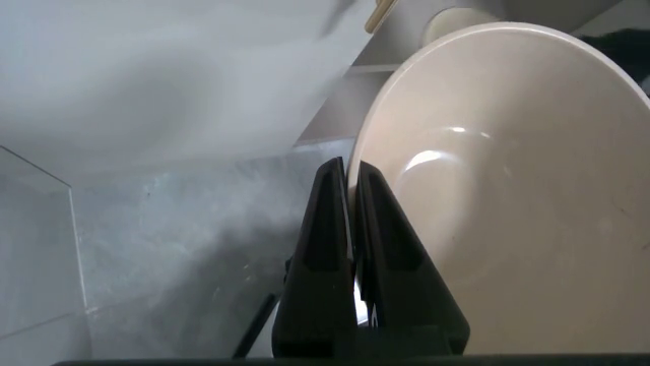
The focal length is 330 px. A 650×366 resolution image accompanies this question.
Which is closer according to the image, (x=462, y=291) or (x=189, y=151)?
(x=462, y=291)

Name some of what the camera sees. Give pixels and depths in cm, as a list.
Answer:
- large cream bowl (518, 193): 15.8 cm

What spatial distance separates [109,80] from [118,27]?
78 mm

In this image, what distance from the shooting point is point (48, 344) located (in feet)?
1.55

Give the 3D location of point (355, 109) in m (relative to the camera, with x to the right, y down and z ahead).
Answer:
(0.077, -0.179, 0.765)

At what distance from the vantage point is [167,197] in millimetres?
693

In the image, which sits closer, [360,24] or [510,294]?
[510,294]

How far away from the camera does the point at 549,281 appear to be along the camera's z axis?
0.468ft

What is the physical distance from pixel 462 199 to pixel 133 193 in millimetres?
681

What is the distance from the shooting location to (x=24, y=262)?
17.63 inches

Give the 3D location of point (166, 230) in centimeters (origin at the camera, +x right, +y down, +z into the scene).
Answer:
(-32.5, 9.1, 68.2)

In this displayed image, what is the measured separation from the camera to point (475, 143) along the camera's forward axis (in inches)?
6.32

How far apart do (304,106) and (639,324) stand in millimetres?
442

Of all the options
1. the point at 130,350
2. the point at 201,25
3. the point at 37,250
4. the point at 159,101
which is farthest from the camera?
the point at 130,350

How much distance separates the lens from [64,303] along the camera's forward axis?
1.761ft

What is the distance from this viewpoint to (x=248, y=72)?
35.7cm

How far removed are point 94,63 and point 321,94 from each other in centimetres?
27.3

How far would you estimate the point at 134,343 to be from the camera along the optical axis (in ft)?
2.06
